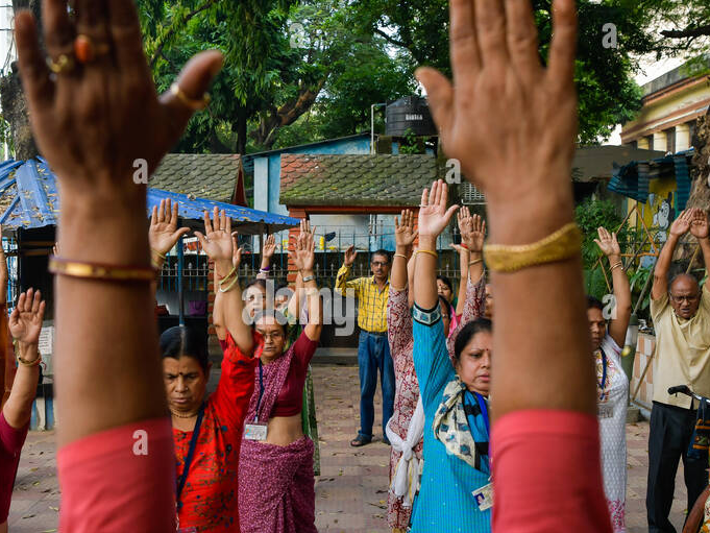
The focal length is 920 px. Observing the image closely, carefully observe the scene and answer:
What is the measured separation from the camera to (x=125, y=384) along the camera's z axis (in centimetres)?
91

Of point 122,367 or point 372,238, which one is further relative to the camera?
point 372,238

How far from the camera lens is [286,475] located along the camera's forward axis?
179 inches

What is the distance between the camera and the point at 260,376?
4696 mm

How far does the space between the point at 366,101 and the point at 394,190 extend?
1081 cm

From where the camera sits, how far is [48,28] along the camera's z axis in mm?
833

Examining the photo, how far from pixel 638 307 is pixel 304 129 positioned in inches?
789

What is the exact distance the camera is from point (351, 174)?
16465 millimetres

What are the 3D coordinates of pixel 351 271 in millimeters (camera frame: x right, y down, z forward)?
(-69, 109, 17069)

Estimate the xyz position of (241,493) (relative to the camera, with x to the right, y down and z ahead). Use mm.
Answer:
(-574, 1147, 4551)

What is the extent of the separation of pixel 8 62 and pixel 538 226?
650 inches

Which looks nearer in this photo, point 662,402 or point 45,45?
point 45,45

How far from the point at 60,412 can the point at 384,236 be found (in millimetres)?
16726

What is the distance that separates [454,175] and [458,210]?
972 cm

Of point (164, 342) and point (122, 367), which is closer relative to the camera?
point (122, 367)

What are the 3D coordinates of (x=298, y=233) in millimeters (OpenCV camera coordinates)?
(-278, -160, 4541)

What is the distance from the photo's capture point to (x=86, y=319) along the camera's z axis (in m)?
0.89

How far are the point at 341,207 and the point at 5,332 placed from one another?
9.58 m

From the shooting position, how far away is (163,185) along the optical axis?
1735 centimetres

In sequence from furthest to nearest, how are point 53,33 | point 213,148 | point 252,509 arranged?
point 213,148
point 252,509
point 53,33

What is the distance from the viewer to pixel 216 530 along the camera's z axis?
10.9 feet

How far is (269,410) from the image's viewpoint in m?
4.61

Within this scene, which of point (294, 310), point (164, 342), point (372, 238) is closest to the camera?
point (164, 342)
